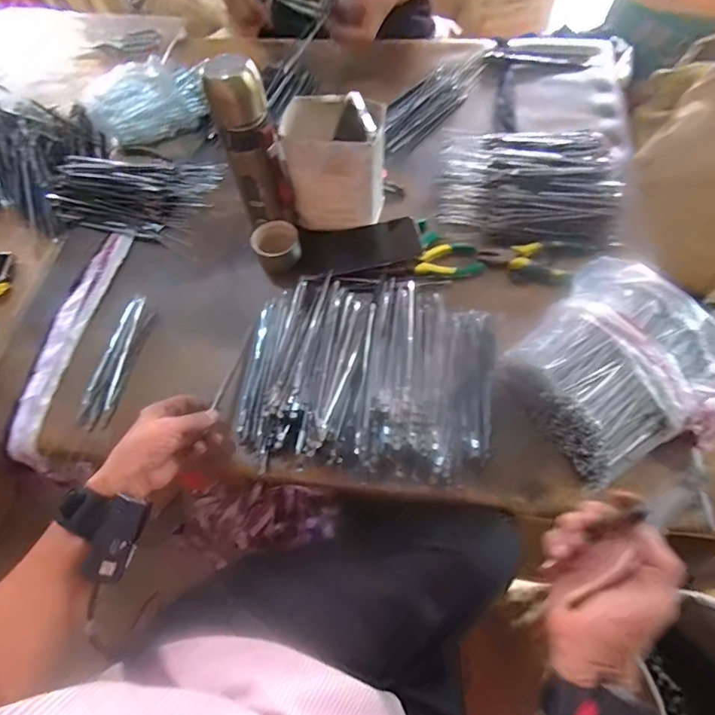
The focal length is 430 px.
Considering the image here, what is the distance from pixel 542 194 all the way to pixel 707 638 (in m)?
0.640

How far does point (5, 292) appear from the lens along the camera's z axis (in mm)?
632

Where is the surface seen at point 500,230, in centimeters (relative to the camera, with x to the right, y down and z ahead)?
(20.8, -18.4, 62.8)

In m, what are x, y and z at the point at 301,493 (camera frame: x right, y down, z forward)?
(-0.122, 0.298, 0.948)

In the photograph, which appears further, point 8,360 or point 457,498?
point 8,360

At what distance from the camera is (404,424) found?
0.471 meters

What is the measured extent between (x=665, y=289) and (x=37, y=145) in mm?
935

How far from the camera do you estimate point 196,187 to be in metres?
0.692

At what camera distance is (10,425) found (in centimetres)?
52.5

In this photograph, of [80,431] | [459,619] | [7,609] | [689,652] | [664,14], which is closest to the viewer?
[7,609]

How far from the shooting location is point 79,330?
0.588 metres

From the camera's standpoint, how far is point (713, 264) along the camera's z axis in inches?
38.31

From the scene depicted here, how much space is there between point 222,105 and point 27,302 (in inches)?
16.76

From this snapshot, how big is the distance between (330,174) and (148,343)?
1.088ft

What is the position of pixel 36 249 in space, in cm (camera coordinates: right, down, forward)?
(-49.4, -16.7, 66.4)

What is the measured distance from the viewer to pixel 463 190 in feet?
2.125

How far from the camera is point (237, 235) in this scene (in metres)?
0.615

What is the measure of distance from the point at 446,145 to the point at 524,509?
56.6 cm

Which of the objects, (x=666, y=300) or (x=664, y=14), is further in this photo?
(x=664, y=14)

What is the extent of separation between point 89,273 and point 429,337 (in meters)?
0.504

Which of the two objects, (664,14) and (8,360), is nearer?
(8,360)

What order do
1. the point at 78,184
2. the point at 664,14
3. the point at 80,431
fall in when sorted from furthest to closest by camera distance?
1. the point at 664,14
2. the point at 78,184
3. the point at 80,431

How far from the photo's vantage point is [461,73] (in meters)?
0.797
